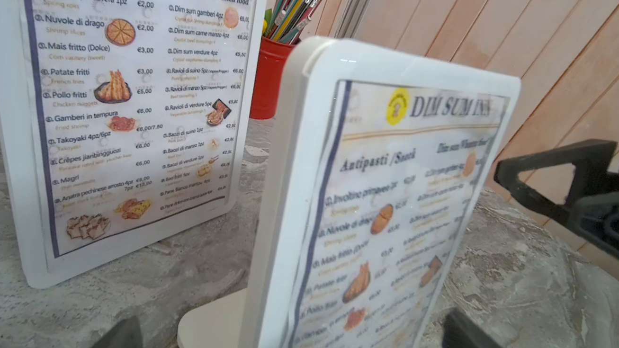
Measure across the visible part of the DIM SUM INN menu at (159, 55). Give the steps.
True size ≈ 12.7 cm
Opposite edges: (31, 69), (248, 46)
Size in the image = √((248 − 31)² + (69 − 46)²) = 218 px
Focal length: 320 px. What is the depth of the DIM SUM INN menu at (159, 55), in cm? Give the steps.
Depth = focal length × true size / size in the image = 320 × 12.7 / 218 = 18.6 cm
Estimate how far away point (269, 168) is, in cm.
9.7
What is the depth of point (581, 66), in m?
0.56
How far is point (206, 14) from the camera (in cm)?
20.3
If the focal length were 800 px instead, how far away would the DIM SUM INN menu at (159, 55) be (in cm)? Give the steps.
Depth = focal length × true size / size in the image = 800 × 12.7 / 218 = 46.6 cm
